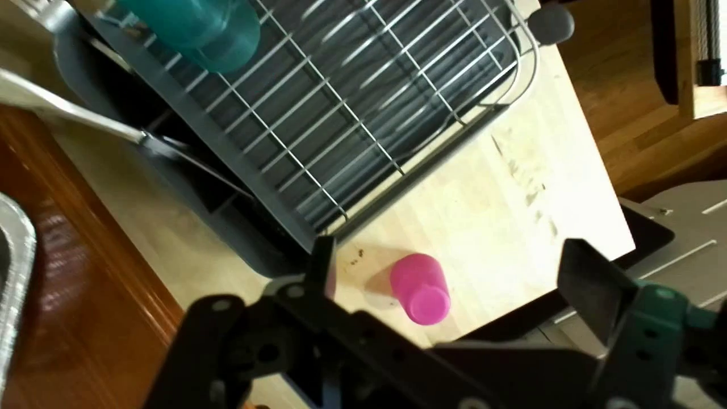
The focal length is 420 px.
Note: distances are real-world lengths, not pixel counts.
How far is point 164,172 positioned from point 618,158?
1582 millimetres

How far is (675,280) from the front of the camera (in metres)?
1.012

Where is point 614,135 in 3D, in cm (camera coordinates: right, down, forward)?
(88.4, -25.1, 148.7)

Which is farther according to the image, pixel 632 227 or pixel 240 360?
pixel 632 227

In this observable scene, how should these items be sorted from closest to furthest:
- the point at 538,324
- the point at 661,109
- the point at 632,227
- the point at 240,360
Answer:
the point at 240,360, the point at 538,324, the point at 632,227, the point at 661,109

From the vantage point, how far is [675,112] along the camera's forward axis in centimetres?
148.7

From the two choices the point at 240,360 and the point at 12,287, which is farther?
the point at 12,287

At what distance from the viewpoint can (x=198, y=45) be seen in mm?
382

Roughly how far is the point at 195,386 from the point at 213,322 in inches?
0.80

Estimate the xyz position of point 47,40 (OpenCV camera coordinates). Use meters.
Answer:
(-0.370, -0.192, 0.484)

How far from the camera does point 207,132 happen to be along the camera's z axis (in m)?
0.406

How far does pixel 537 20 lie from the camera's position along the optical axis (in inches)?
16.42

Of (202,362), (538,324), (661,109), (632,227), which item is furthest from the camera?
(661,109)

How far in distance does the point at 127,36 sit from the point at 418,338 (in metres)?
0.513

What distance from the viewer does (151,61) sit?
0.414 metres

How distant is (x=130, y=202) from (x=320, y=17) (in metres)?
0.330

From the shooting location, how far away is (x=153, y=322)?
0.411 metres

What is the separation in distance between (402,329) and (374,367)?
1.801 feet

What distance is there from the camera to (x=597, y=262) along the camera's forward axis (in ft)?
0.439

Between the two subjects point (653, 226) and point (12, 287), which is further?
point (653, 226)

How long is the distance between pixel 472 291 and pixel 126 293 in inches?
17.02

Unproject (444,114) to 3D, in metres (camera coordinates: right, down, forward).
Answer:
(0.092, -0.108, 0.492)

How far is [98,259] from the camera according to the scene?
0.393m
